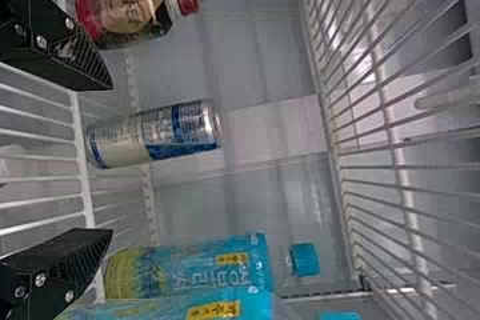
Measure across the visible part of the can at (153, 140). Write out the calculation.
True span ≈ 4.9 cm
Opposite edges: (147, 111), (157, 159)
Span in the image = √((157 - 147)² + (159 - 111)²) = 49 px
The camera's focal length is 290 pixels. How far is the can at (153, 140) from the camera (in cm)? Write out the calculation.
Depth = focal length × true span / span in the image = 290 × 4.9 / 49 = 29.0 cm
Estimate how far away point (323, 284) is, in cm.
40.3
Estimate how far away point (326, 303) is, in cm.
37.3
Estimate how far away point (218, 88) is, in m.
0.454
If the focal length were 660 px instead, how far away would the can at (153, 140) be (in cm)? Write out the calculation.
Depth = focal length × true span / span in the image = 660 × 4.9 / 49 = 66.0 cm
